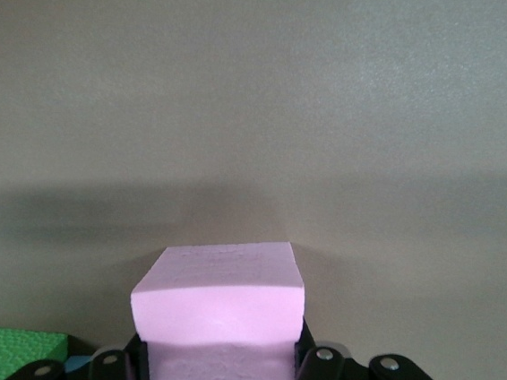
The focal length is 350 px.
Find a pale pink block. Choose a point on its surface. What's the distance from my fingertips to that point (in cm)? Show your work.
Where the fingertips would meet: at (226, 322), depth ≈ 16.4 cm
Pale pink block: at (206, 295), depth ≈ 11.9 cm
Ahead = object depth - fingertip depth = 11.9 - 16.4 = -4.5 cm
Right of the fingertips ≈ -0.4 cm
Down from the fingertips ≈ -2.6 cm
Distance = sqrt(ahead^2 + right^2 + down^2) = sqrt((-4.5)^2 + (-0.4)^2 + (-2.6)^2) = 5.2 cm
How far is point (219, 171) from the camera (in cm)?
17.0
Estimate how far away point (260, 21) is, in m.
0.158
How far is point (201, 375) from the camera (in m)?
0.122
